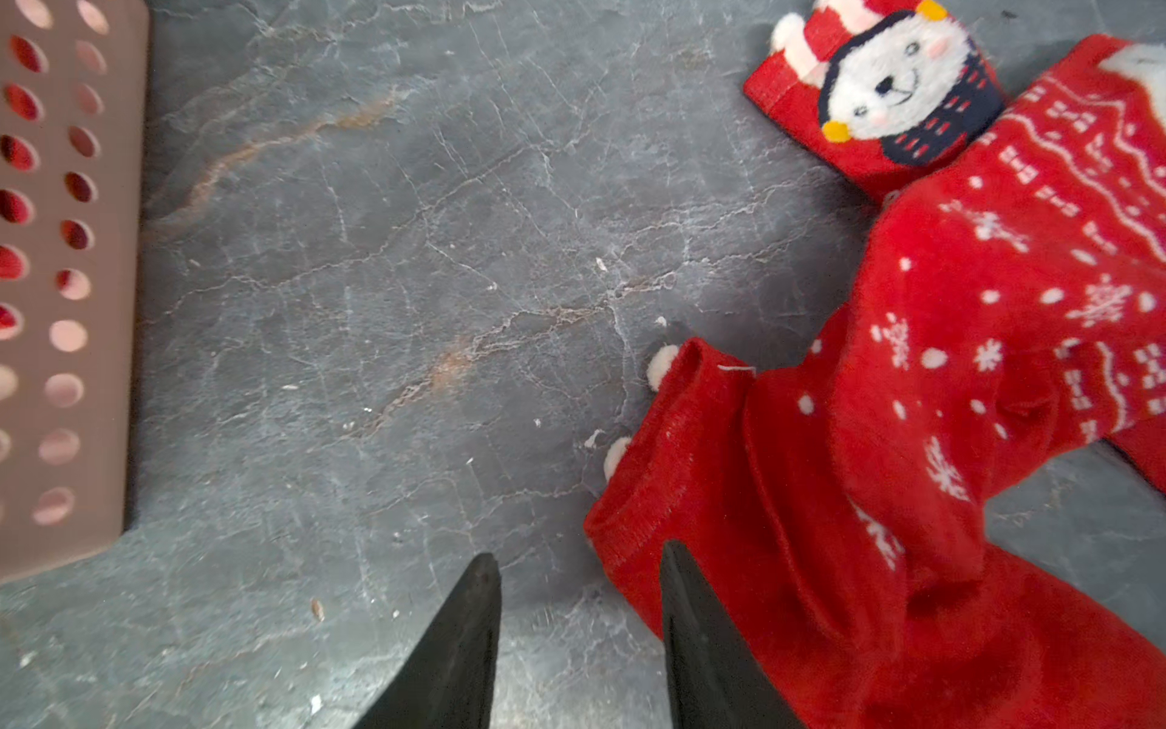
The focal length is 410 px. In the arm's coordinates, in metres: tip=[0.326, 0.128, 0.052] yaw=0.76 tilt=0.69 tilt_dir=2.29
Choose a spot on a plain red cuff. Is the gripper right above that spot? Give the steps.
Plain red cuff: at (694, 492)
Spot straight below the gripper: (571, 546)
Error right in the image ≈ 0.038 m
Error up in the image ≈ 0.017 m
Image right, in the arm's axes = (cos(yaw), sin(yaw)) = (cos(0.76), sin(0.76)) = (0.725, 0.689)
Image up, in the arm's axes = (-sin(yaw), cos(yaw)) = (-0.689, 0.725)
Move = error right × image right + error up × image up = 0.038 × (0.725, 0.689) + 0.017 × (-0.689, 0.725) = (0.016, 0.039) m
New position = tip + move = (0.326, 0.128) + (0.016, 0.039) = (0.342, 0.167) m
Length of the move = √(0.016² + 0.039²) = 0.042 m
Lined up (within 0.02 m)? 0.042 ≥ 0.02, so no
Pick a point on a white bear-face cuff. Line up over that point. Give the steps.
White bear-face cuff: at (896, 88)
Spot straight below the gripper: (571, 546)
Error right in the image ≈ 0.123 m
Error up in the image ≈ 0.157 m
Image right, in the arm's axes = (cos(yaw), sin(yaw)) = (cos(0.76), sin(0.76)) = (0.725, 0.689)
Image up, in the arm's axes = (-sin(yaw), cos(yaw)) = (-0.689, 0.725)
Move = error right × image right + error up × image up = 0.123 × (0.725, 0.689) + 0.157 × (-0.689, 0.725) = (-0.019, 0.199) m
New position = tip + move = (0.326, 0.128) + (-0.019, 0.199) = (0.307, 0.327) m
Length of the move = √((-0.019)² + 0.199²) = 0.200 m
Lined up to begin with (within 0.02 m)? 0.200 ≥ 0.02, so no
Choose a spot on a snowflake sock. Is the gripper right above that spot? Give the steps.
Snowflake sock: at (1010, 284)
Spot straight below the gripper: (571, 546)
Error right in the image ≈ 0.132 m
Error up in the image ≈ 0.077 m
Image right, in the arm's axes = (cos(yaw), sin(yaw)) = (cos(0.76), sin(0.76)) = (0.725, 0.689)
Image up, in the arm's axes = (-sin(yaw), cos(yaw)) = (-0.689, 0.725)
Move = error right × image right + error up × image up = 0.132 × (0.725, 0.689) + 0.077 × (-0.689, 0.725) = (0.043, 0.147) m
New position = tip + move = (0.326, 0.128) + (0.043, 0.147) = (0.369, 0.275) m
Length of the move = √(0.043² + 0.147²) = 0.153 m
Lined up (within 0.02 m)? 0.153 ≥ 0.02, so no
